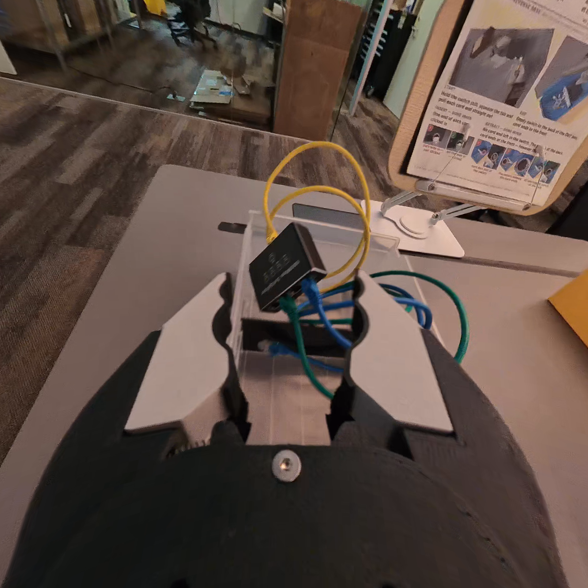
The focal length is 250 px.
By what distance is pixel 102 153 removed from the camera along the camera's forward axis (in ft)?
5.535

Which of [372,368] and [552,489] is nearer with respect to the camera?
[372,368]

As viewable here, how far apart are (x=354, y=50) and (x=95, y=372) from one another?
3093mm

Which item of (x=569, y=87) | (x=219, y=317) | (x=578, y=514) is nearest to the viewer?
(x=219, y=317)

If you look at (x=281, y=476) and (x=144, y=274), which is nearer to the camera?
(x=281, y=476)

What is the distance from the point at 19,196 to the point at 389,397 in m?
2.009

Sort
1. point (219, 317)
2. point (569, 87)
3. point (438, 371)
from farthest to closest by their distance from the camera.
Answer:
1. point (569, 87)
2. point (219, 317)
3. point (438, 371)

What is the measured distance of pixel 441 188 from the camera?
0.387m

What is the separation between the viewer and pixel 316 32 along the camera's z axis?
1922 millimetres

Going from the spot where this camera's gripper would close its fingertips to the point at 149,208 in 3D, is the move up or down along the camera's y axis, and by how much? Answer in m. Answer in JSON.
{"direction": "up", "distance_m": 0.130}

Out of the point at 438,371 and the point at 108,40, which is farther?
the point at 108,40

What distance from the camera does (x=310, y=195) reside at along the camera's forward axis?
558 mm

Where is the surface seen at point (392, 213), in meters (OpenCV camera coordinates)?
(0.231, -0.189, 0.578)

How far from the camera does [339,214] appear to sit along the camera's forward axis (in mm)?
538

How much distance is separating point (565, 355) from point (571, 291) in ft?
0.454

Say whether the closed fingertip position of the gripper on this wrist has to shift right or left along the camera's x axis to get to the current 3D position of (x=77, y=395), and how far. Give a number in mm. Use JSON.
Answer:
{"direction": "left", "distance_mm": 212}

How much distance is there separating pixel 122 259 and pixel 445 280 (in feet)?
1.821

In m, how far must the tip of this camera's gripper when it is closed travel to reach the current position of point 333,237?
0.210

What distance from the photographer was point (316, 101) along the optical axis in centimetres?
227.1

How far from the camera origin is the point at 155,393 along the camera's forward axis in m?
0.069

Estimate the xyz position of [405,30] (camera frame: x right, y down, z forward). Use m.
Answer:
(1.620, -3.815, 3.571)

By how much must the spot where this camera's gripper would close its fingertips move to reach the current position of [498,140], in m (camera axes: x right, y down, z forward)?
(0.314, -0.220, 0.225)

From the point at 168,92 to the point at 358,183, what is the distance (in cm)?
220.4

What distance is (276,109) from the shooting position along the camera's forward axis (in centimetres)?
231.1

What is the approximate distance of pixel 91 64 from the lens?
101.26 inches

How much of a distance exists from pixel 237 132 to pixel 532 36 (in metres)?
2.485

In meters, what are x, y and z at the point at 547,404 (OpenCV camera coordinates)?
(0.371, 0.161, 0.360)
